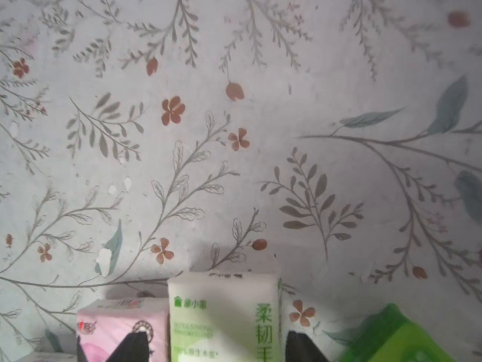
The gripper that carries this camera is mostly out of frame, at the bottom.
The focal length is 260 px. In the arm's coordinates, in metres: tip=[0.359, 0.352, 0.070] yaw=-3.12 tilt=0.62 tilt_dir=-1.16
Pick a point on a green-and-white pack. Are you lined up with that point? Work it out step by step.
Green-and-white pack: at (225, 356)
Going straight down, the gripper lands at: (230, 327)
Error right in the picture ≈ -0.003 m
Error up in the picture ≈ -0.012 m
Picture right, in the arm's axes = (cos(yaw), sin(yaw)) = (cos(-3.12), sin(-3.12)) = (-1.000, -0.022)
Picture up, in the arm's axes = (-sin(yaw), cos(yaw)) = (0.022, -1.000)
Move = error right × picture right + error up × picture up = -0.003 × (-1.000, -0.022) + (-0.012) × (0.022, -1.000) = (0.003, 0.012) m
Goal = tip + move = (0.359, 0.352) + (0.003, 0.012) = (0.362, 0.364) m
Length of the move = √(0.003² + 0.012²) = 0.012 m
Lined up (within 0.02 m)? 0.012 < 0.02, so yes
